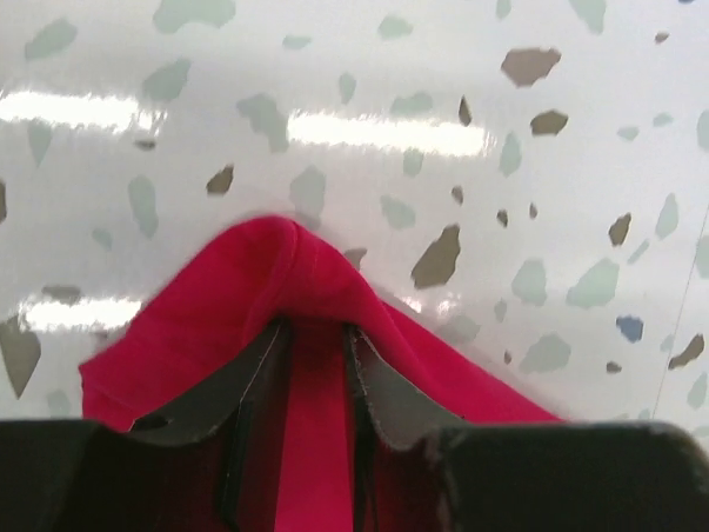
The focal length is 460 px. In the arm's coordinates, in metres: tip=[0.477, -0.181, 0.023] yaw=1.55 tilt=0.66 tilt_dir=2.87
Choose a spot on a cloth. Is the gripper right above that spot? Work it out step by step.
Cloth: at (266, 267)
Going straight down, the gripper lands at: (315, 329)
Error right in the picture ≈ -0.014 m
Error up in the picture ≈ 0.022 m
Picture right, in the arm's axes = (cos(yaw), sin(yaw)) = (cos(1.55), sin(1.55)) = (0.021, 1.000)
Picture up, in the arm's axes = (-sin(yaw), cos(yaw)) = (-1.000, 0.021)
Move = error right * picture right + error up * picture up = -0.014 * (0.021, 1.000) + 0.022 * (-1.000, 0.021) = (-0.022, -0.014) m
Goal = tip + move = (0.477, -0.181) + (-0.022, -0.014) = (0.455, -0.195) m
Length of the move = sqrt((-0.022)^2 + (-0.014)^2) = 0.026 m
Lined up (within 0.02 m)? 0.026 >= 0.02, so no
